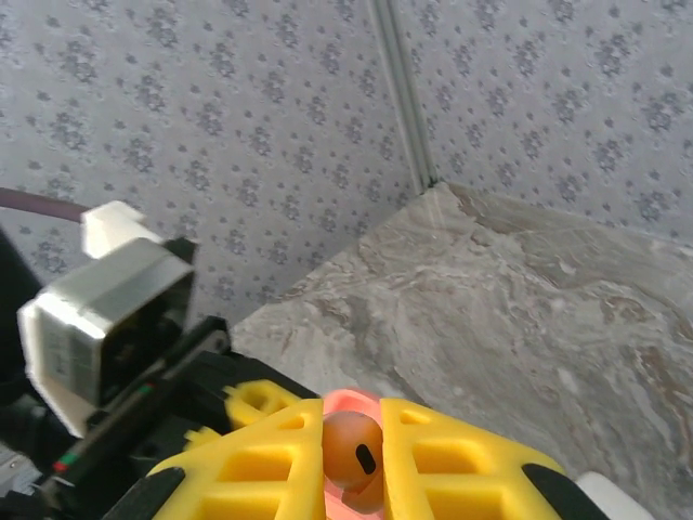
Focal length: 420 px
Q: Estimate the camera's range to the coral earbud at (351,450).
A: 8.5 centimetres
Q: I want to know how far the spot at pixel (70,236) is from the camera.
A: 58.3 centimetres
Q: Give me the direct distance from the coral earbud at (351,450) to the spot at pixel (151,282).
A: 8.3 centimetres
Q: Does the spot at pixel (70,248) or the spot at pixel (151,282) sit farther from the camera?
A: The spot at pixel (70,248)
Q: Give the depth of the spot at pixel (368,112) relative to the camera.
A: 79.0 centimetres
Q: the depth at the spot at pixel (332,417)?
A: 9.0 centimetres
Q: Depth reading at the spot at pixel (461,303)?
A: 57.7 centimetres
